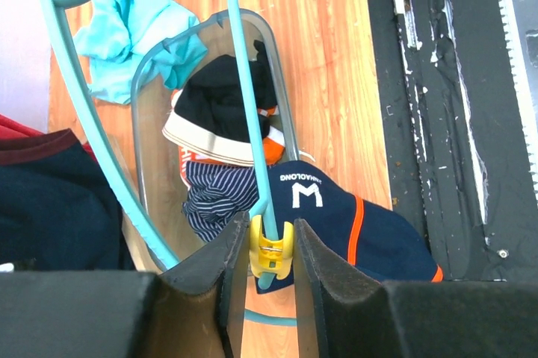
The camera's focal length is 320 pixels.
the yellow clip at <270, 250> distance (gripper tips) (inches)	0.5
